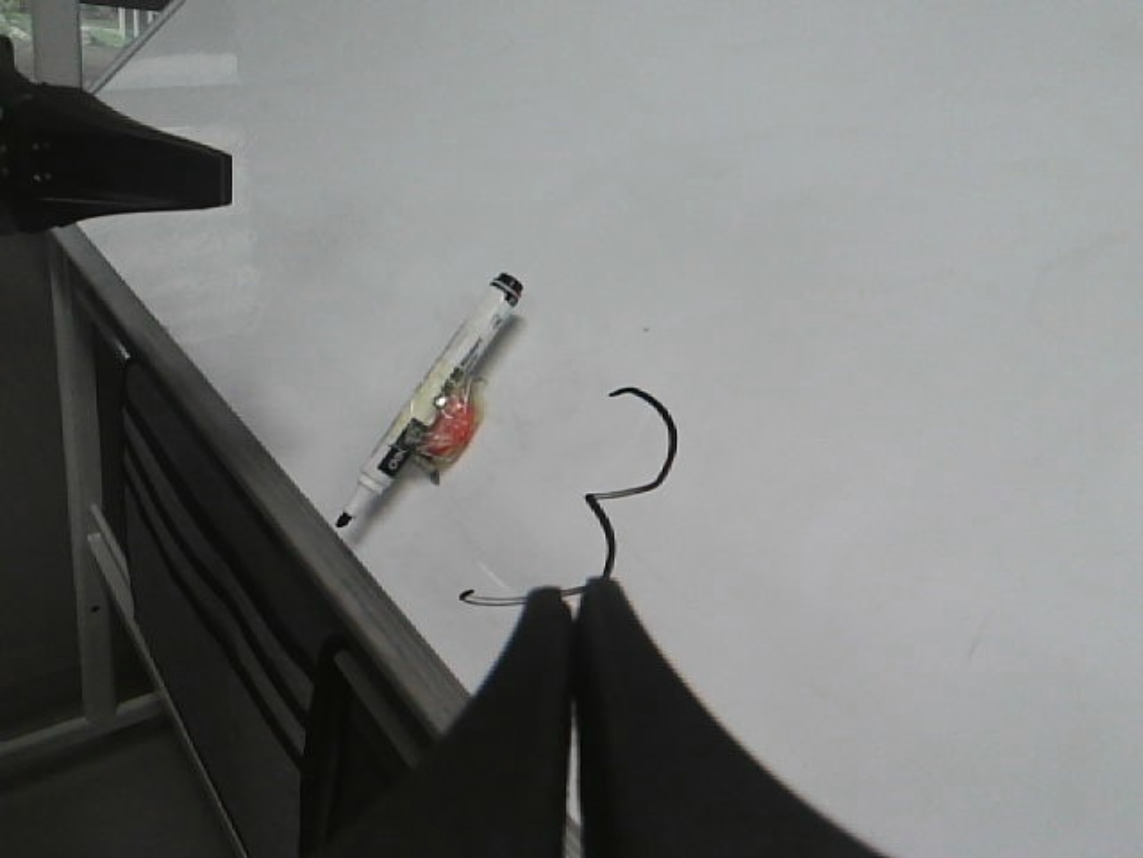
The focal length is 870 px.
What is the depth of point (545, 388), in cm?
40.1
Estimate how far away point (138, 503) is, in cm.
70.1
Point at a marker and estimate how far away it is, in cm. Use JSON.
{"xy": [486, 320], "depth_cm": 40.7}
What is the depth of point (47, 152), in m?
0.329
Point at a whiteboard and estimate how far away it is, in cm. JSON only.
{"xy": [843, 227], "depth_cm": 36.6}
